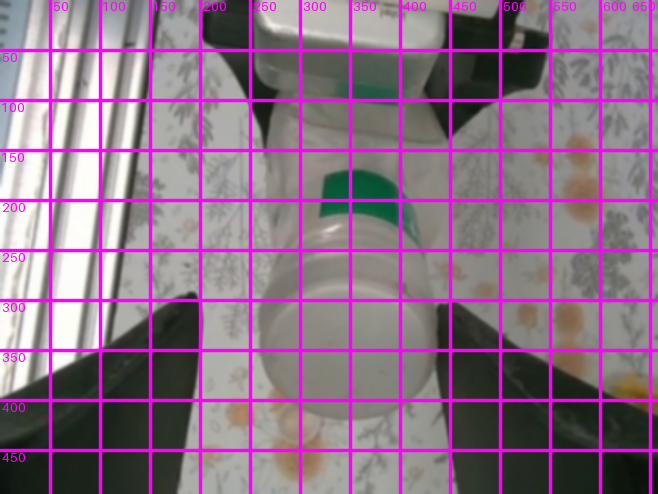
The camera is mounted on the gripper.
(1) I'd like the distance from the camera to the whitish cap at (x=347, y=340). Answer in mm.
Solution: 132 mm.
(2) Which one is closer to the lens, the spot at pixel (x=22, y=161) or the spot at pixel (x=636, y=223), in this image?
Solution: The spot at pixel (x=22, y=161).
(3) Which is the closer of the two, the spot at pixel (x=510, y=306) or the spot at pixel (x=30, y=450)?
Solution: The spot at pixel (x=30, y=450).
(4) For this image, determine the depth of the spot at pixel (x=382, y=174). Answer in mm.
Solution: 178 mm.
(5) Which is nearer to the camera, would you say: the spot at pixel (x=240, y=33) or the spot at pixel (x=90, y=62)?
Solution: The spot at pixel (x=240, y=33).
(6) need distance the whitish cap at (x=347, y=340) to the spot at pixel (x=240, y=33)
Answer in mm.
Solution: 110 mm.
